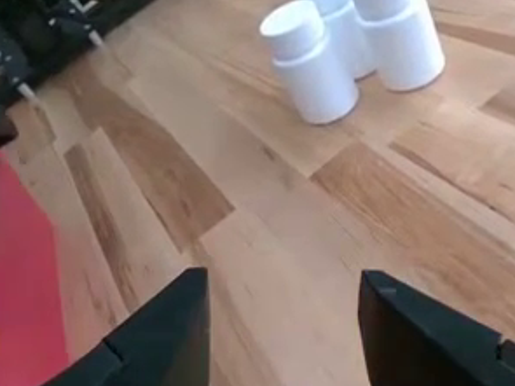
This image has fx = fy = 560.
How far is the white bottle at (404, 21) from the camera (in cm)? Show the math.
True span: about 3.8 cm
Edge pixels: (367, 36), (430, 12)
Span in pixels = sqrt((430 - 367)^2 + (36 - 12)^2) = 67 px
Distance = focal length * true span / span in pixels = 560 * 3.8 / 67 = 31.8 cm
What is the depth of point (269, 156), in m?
0.374
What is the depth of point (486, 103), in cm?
31.1
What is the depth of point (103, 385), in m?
0.063
